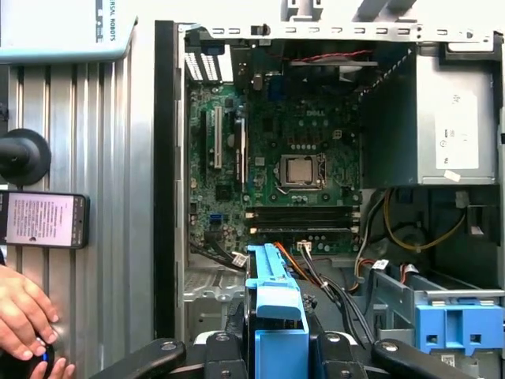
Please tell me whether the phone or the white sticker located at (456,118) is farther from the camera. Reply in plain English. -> From the camera's viewpoint, the farther of the phone and the white sticker located at (456,118) is the phone.
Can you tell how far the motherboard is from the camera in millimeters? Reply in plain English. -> The photo places the motherboard at a depth of 447mm.
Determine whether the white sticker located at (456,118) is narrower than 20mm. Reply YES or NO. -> NO
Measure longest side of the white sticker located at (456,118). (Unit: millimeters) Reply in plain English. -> Based on the photo, the length of the white sticker located at (456,118) is estimated at 79mm.
